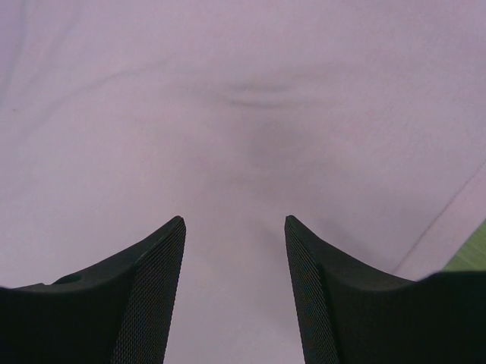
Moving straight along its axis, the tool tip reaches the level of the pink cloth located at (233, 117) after 11 centimetres.
